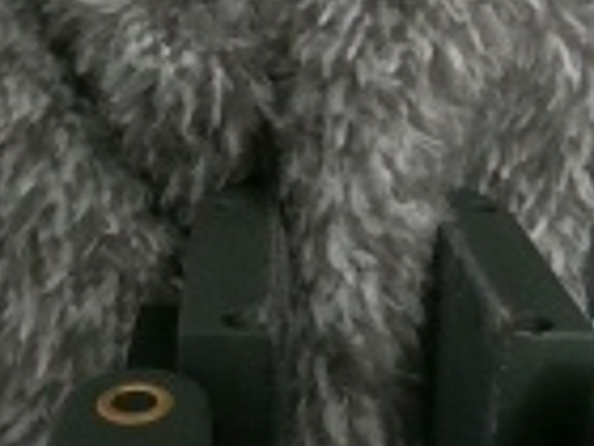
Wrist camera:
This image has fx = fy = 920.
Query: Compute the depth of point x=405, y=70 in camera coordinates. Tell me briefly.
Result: About 94 mm from the camera.
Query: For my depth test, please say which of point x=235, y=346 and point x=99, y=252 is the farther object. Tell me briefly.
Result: That would be point x=99, y=252.
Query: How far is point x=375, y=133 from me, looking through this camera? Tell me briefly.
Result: 93 mm or so.
